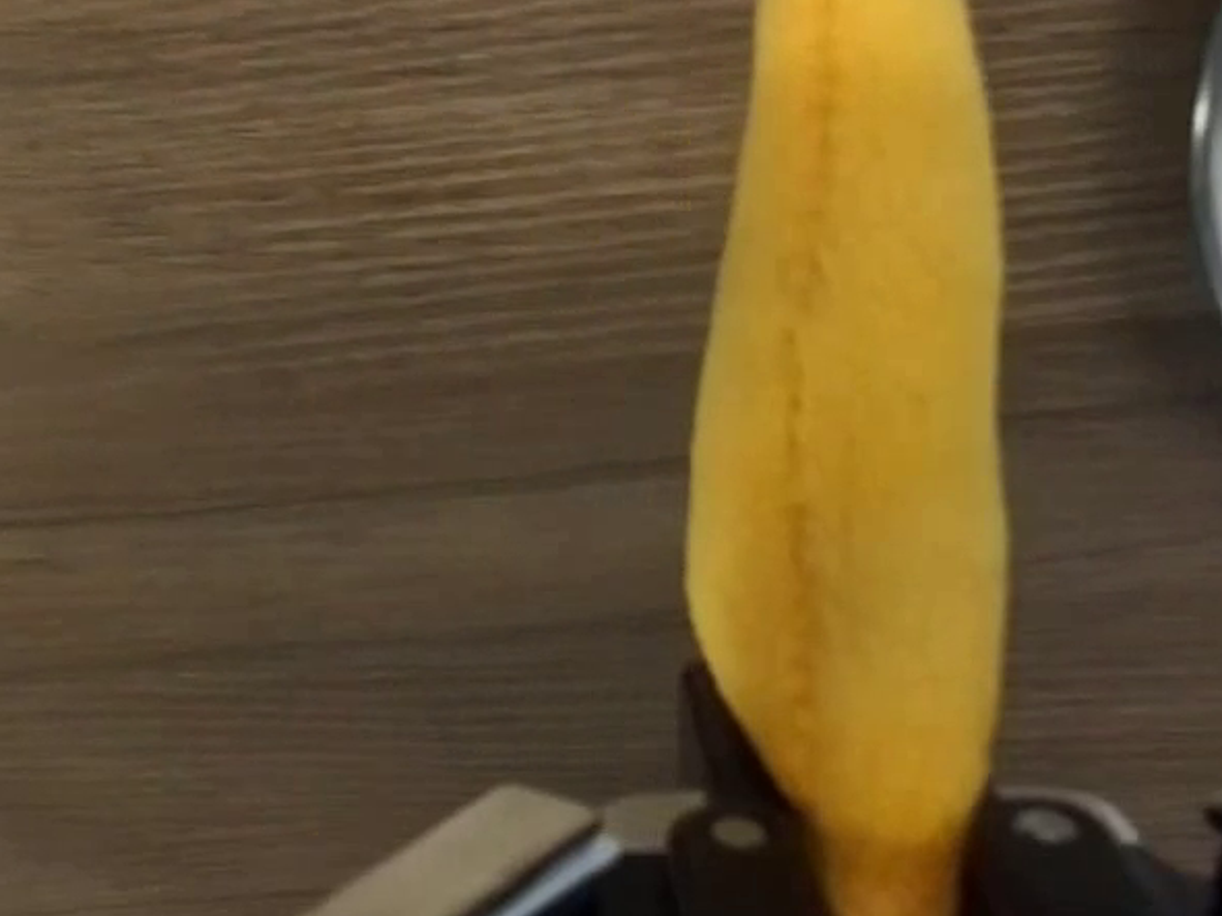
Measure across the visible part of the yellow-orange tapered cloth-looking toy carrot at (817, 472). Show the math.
Actual span ≈ 2.8 cm
Opposite edges: (691, 470), (1001, 477)
Span in the image = √((1001 − 691)² + (477 − 470)²) = 310 px
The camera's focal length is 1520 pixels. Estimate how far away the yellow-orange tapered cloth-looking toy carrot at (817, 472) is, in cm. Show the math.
Depth = focal length × actual span / span in the image = 1520 × 2.8 / 310 = 13.7 cm
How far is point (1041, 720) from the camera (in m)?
0.313
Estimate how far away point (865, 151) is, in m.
0.129
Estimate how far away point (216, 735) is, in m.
0.330
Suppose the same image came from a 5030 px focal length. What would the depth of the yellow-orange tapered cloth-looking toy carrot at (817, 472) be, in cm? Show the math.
Depth = focal length × actual span / span in the image = 5030 × 2.8 / 310 = 45.4 cm
